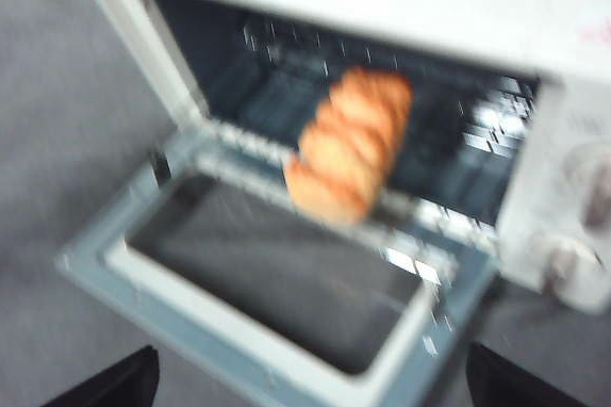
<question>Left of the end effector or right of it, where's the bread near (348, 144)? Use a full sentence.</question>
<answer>To reach the bread near (348, 144), the hand has to go right.</answer>
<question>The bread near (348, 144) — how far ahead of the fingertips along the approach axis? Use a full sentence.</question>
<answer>In the pointing direction, the distance still to close between the jaws and the bread near (348, 144) is 18.3 centimeters.</answer>
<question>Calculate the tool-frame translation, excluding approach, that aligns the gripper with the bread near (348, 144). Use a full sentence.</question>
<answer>The sideways and vertical offset from the gripper's axis to the bread near (348, 144) is 2.1 centimeters right and 2.5 centimeters up.</answer>
